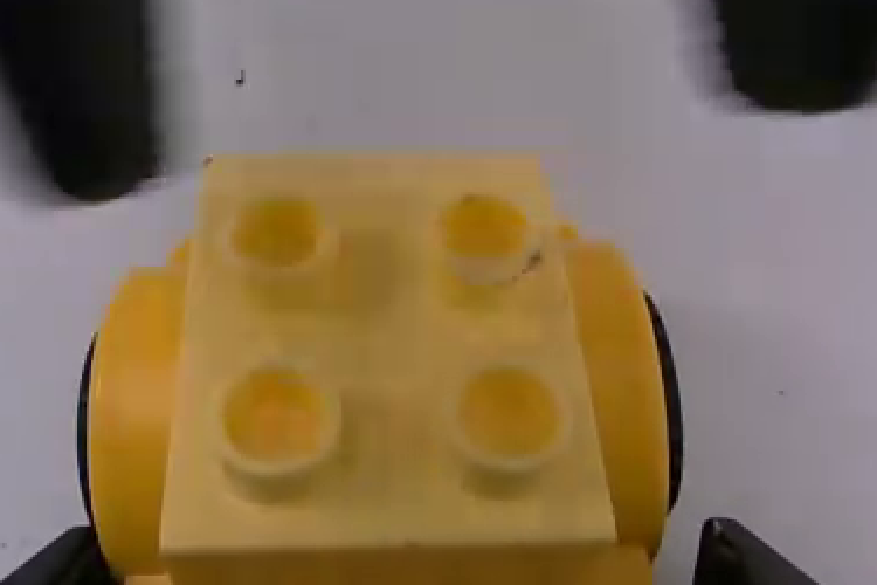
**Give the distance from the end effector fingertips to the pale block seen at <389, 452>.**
2.9 centimetres.

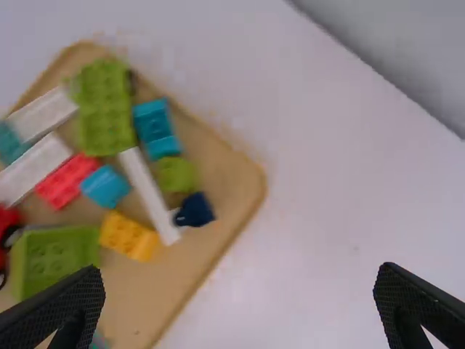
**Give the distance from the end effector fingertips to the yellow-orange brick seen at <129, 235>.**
21.7 centimetres.

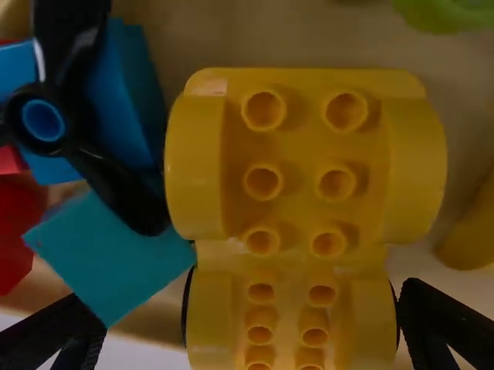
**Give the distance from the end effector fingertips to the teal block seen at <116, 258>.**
4.3 centimetres.

